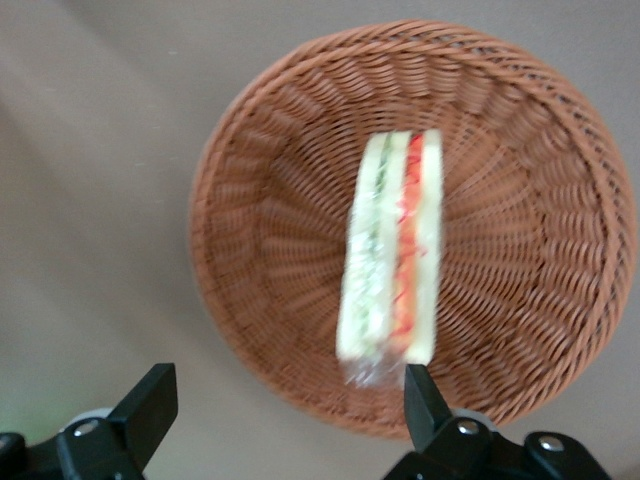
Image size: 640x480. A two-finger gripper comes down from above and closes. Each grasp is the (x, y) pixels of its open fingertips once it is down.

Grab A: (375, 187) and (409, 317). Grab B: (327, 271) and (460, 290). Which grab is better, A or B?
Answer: B

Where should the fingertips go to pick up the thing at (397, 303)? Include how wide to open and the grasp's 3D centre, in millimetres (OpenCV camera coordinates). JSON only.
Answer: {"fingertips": [[333, 250], [456, 258]], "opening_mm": 72, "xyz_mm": [42, 5, 230]}

